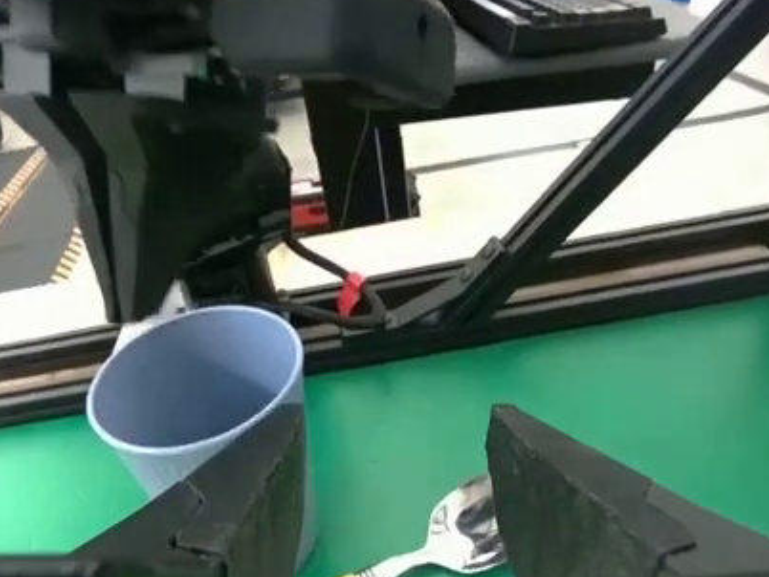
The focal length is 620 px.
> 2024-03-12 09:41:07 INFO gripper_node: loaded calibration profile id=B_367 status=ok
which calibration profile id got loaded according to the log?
B_367
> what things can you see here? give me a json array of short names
["cup", "spoon", "gripper fingers", "robot arm", "green surface", "black metal frame", "black cable", "keyboard", "desk"]
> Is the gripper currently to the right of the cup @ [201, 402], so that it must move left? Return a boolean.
True
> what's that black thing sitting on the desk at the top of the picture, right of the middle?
a keyboard
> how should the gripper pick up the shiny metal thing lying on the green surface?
pinch it gently by the handle
